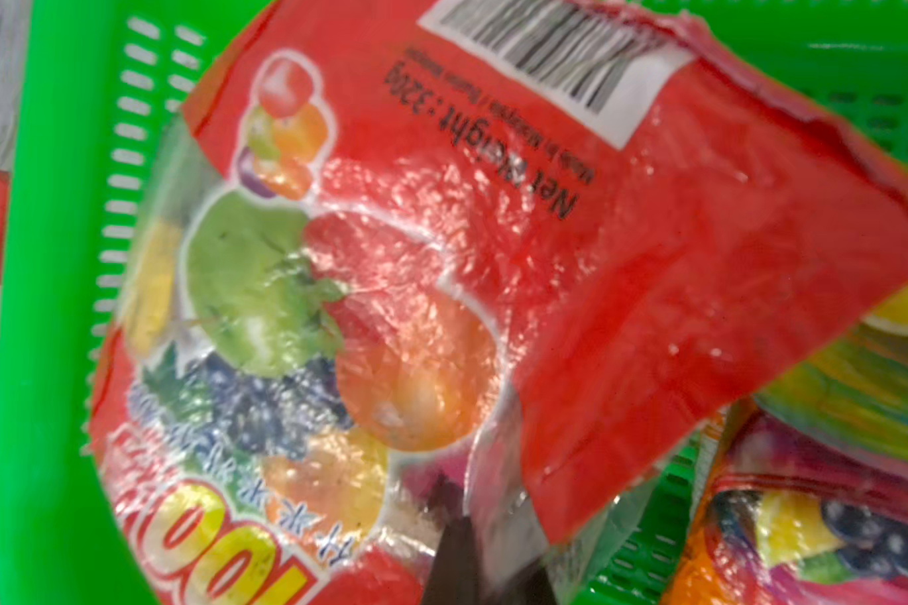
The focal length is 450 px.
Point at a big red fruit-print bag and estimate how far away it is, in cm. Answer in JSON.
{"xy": [500, 227], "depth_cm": 7.8}
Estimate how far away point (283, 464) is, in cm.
9.4
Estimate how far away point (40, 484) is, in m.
0.133
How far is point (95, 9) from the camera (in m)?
0.122
